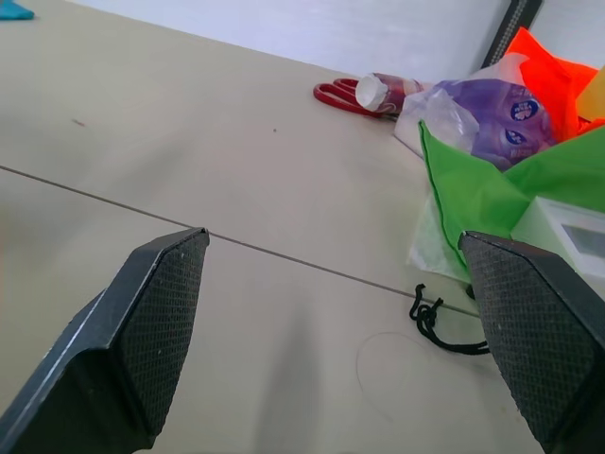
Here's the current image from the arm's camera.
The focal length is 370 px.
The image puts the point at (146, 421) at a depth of 2.6 inches.
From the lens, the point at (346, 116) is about 16.7 inches away.
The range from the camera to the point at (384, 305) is 7.8 inches.
